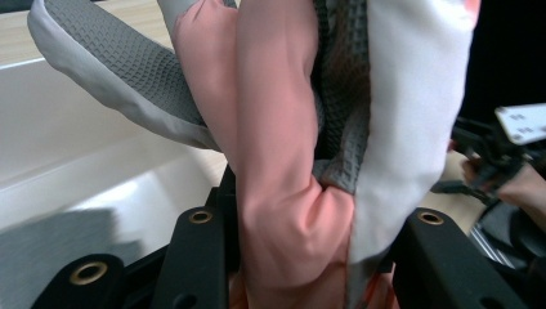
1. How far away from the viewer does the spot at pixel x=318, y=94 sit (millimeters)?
Its depth is about 80mm.
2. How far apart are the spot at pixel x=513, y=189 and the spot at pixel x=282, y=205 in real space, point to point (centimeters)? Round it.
45cm or so.
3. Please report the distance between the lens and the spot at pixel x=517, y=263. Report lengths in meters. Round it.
The spot at pixel x=517, y=263 sits about 0.43m away.
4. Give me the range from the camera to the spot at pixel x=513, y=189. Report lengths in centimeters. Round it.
Its depth is about 38cm.
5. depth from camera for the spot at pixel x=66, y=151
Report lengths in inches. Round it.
Estimated at 11in.
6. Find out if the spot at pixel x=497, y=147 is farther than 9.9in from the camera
yes
